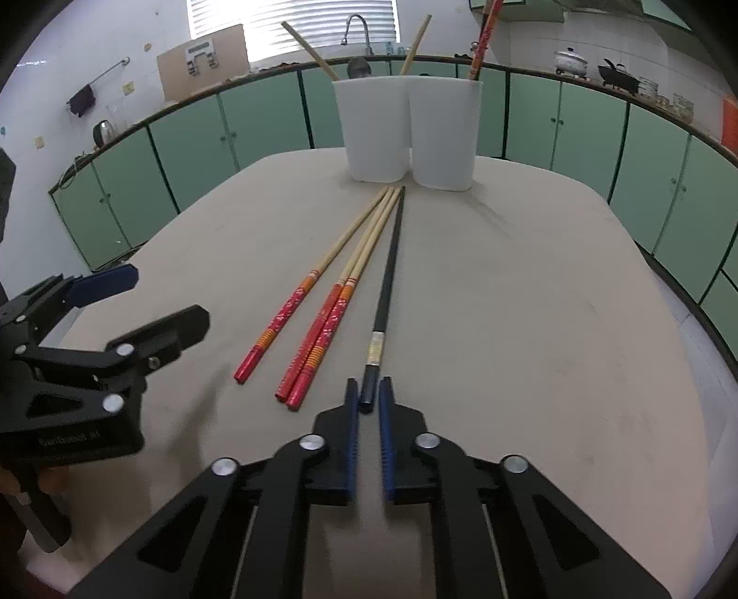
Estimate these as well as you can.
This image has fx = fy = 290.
distance from the white cups located at column 410, row 131 to the black chopstick located at column 389, row 276:
7 in
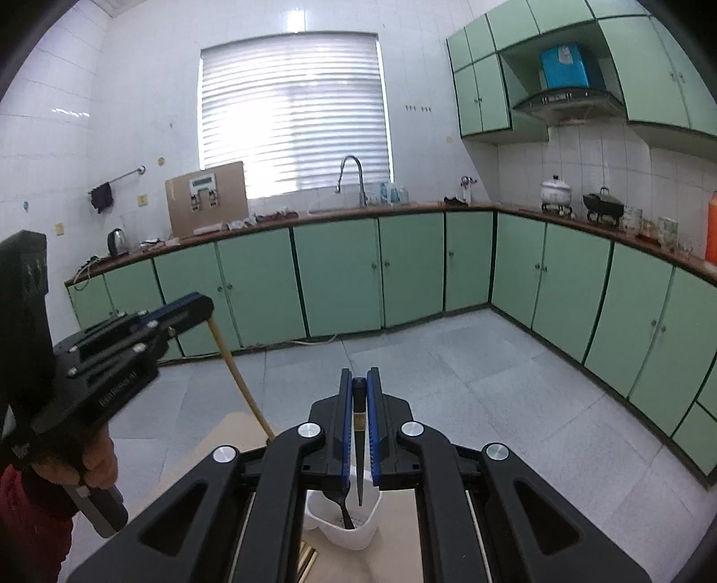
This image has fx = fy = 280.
distance from the holder located at column 359, row 536 to the grey tiled floor located at column 493, row 381:
49 in
